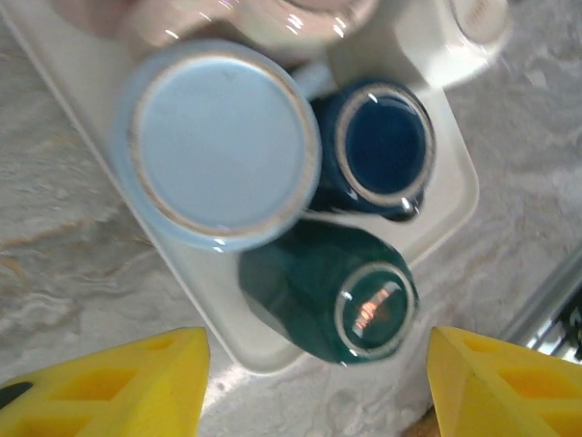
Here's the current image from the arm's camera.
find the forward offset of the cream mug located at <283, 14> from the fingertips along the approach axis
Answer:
11.5 cm
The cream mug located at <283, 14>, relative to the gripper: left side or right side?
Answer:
left
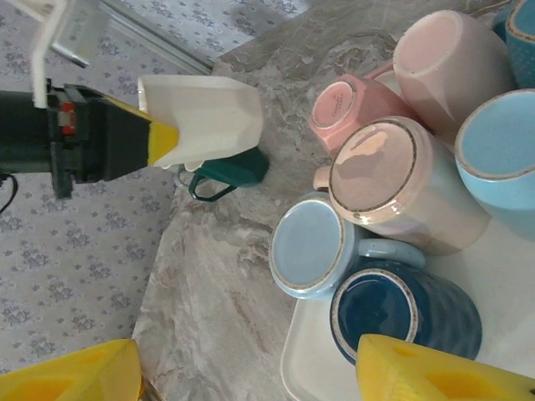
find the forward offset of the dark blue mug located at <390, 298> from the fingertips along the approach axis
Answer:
13.8 cm
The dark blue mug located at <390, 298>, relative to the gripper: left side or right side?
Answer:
right
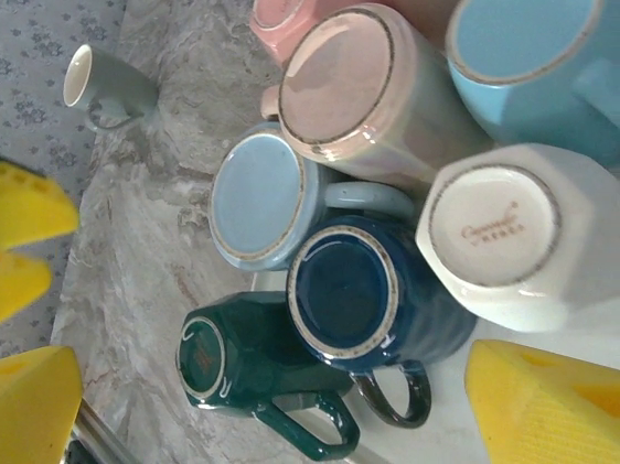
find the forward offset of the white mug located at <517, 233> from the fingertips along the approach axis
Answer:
6.3 cm
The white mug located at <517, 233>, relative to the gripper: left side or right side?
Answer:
right
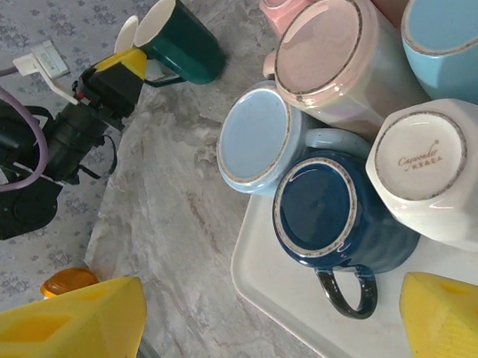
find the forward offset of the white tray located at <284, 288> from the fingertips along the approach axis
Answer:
19.0 cm
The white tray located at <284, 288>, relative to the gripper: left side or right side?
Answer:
right
